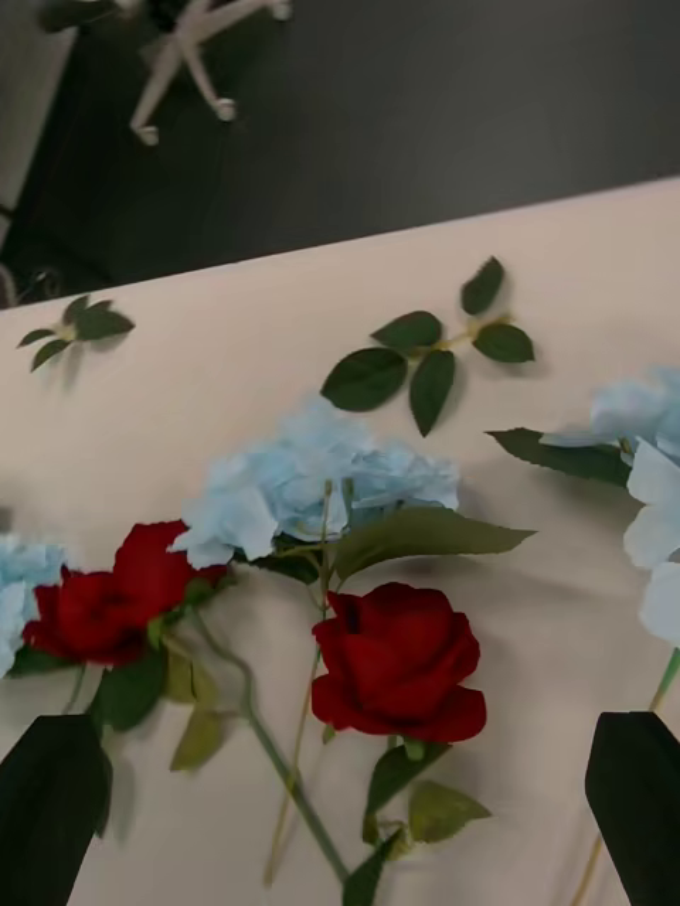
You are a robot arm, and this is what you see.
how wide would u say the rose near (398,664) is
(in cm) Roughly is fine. 8 cm
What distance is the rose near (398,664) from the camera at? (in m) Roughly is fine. 0.27 m
